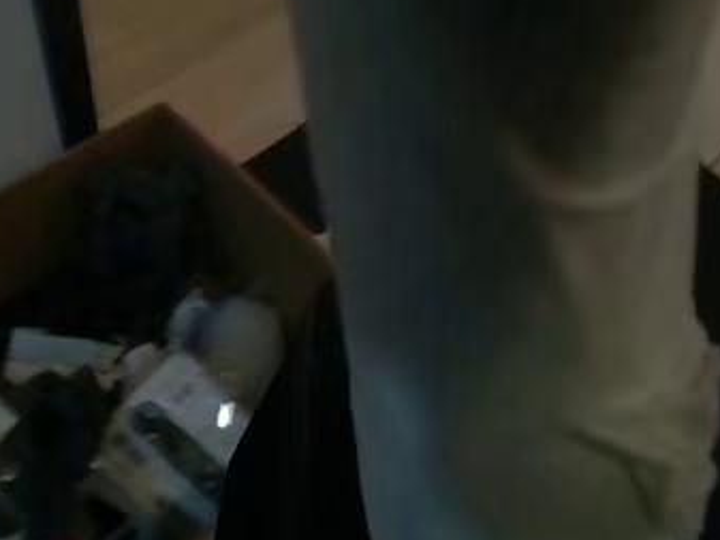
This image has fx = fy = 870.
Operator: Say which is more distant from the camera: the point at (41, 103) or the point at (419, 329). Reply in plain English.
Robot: Depth comparison of the point at (41, 103) and the point at (419, 329): the farther is the point at (41, 103).
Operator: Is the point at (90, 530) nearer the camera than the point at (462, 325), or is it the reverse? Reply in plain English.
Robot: Looking at the point at (90, 530) and the point at (462, 325), the camera sits closer to the point at (462, 325).
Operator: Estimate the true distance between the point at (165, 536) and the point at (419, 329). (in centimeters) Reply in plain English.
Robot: The straight-line distance between the point at (165, 536) and the point at (419, 329) is 61.4 centimetres.
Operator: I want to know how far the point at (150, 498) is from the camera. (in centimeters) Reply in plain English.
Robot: The estimated depth of the point at (150, 498) from the camera is 68.8 centimetres.
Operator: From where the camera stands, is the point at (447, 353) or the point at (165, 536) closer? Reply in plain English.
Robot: Between the point at (165, 536) and the point at (447, 353), the nearer to the camera turns out to be the point at (447, 353).
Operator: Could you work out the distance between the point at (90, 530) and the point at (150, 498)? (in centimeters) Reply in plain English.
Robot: Straight-line distance, the point at (90, 530) to the point at (150, 498): 4.9 centimetres.
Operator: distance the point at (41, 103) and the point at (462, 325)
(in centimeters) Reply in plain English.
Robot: From the point at (41, 103) to the point at (462, 325) it is 65.8 centimetres.
